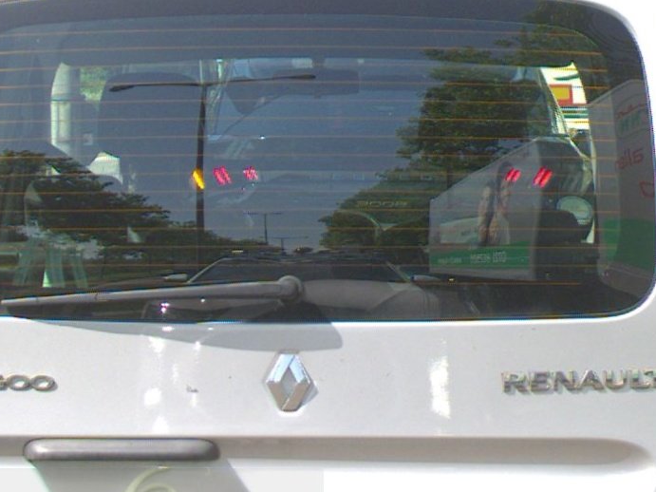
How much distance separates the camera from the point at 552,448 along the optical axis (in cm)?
531

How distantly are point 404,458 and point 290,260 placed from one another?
0.50 m

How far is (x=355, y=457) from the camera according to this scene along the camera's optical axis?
5.29 m

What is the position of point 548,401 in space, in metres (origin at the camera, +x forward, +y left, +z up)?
(5.30, -0.36, -0.25)

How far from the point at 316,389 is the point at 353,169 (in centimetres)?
37

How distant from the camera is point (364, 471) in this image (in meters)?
5.32

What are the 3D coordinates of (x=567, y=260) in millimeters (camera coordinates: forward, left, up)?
(5687, -417, -26)

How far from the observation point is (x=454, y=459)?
531cm

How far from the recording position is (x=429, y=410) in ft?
17.4

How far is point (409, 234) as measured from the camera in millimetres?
5343

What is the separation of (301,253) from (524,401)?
0.83 metres

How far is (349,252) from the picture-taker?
595 cm

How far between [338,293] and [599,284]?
46 cm

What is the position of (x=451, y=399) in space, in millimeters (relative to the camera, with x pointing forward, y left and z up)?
(5302, -201, -248)

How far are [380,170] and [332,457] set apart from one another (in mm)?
470

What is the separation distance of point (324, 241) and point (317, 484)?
0.79 metres

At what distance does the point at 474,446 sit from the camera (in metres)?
5.28

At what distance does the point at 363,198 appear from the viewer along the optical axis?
533 centimetres
